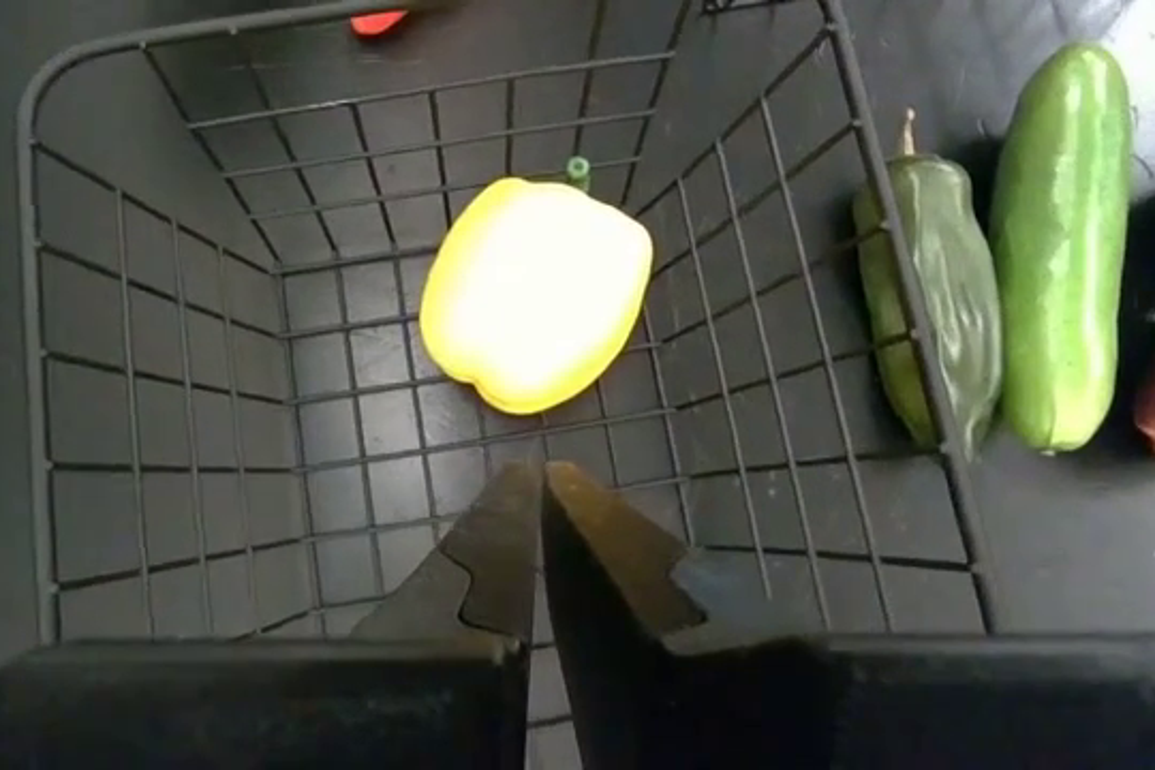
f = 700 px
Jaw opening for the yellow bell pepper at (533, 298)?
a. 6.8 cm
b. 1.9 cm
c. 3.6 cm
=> a
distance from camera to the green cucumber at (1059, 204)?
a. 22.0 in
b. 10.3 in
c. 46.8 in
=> b
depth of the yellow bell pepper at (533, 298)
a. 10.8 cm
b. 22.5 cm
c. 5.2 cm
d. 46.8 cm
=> b
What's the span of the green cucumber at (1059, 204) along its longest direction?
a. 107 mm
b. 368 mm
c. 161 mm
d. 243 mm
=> c
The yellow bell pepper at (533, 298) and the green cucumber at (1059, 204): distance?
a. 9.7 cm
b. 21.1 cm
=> b
